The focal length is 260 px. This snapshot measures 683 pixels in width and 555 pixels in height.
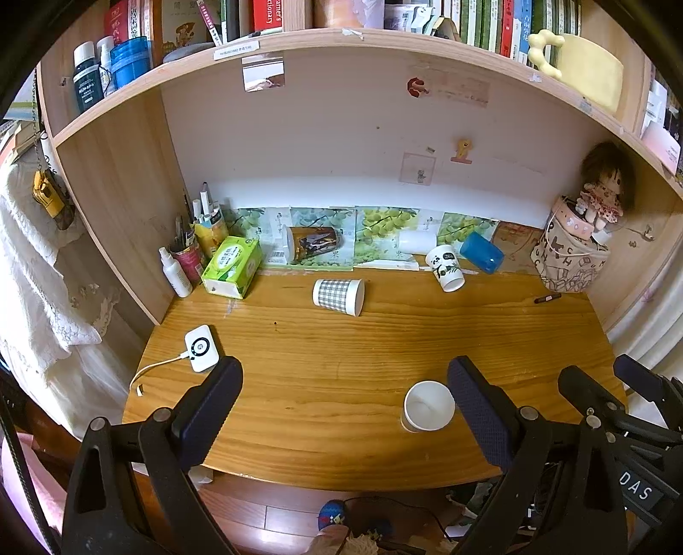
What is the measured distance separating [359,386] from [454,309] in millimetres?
259

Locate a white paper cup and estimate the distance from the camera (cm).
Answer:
(428, 407), 32.4 cm

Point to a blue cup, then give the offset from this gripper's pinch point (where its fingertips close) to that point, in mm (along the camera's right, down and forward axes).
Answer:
[481,251], offset (338, -118, 438)

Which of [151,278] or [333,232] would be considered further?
[333,232]

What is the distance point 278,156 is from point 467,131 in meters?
0.397

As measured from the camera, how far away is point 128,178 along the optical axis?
343 mm

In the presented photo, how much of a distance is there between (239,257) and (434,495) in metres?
1.146

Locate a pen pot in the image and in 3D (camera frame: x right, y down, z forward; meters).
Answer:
[188, 252], at (-0.338, -0.072, 0.504)

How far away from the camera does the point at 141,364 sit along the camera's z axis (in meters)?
0.415

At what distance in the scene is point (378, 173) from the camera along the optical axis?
519 millimetres

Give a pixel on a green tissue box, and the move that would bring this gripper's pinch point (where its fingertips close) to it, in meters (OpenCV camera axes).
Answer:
(232, 267), offset (-0.226, -0.072, 0.375)

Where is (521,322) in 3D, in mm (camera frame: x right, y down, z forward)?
(400, 84, 485)

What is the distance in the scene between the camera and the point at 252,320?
0.497 metres

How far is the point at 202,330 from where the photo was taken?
459 millimetres

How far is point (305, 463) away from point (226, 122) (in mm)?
643

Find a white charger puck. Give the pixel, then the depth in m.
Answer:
(201, 348), 0.432 m

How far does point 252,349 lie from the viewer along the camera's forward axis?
455 mm

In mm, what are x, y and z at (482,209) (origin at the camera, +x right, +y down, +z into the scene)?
(339, -184, 553)

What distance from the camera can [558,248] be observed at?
0.487m

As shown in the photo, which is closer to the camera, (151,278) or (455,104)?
(455,104)

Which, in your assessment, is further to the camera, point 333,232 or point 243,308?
point 333,232

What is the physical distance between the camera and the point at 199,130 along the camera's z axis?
43.7 centimetres

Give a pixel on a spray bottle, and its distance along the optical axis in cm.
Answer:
(175,273), 48.5 cm
